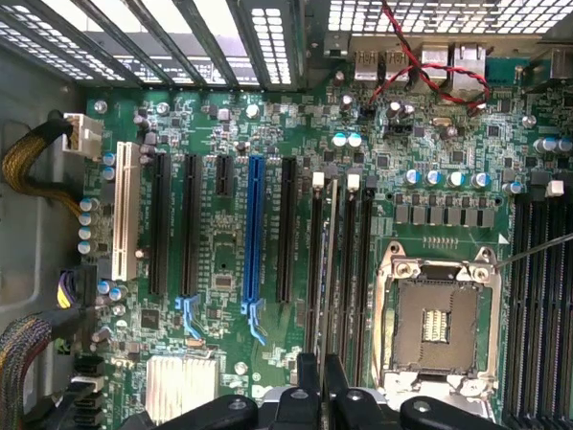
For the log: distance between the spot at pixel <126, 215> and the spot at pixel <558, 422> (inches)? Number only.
11.5
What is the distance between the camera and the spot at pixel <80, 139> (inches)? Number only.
8.9
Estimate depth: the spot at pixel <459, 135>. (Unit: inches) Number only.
9.2
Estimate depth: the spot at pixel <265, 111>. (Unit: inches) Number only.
9.6
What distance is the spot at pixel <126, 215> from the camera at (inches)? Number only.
9.2
